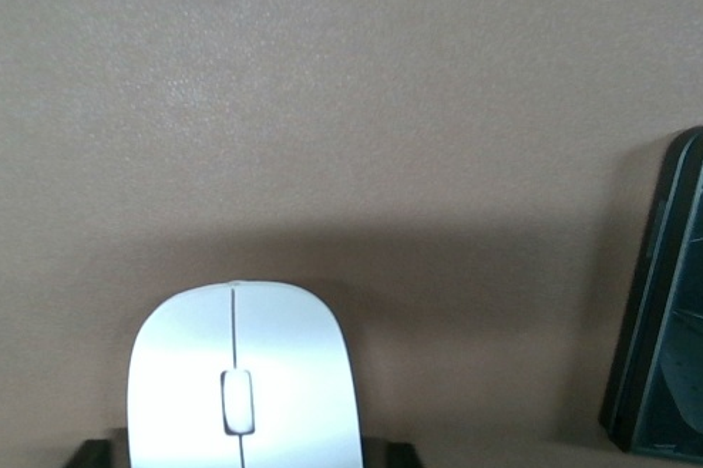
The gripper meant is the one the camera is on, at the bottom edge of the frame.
1. how far r the fingers from the white mouse at 245,438
[1] 9mm
[2] 34mm
[3] 67mm
[4] 18mm
2
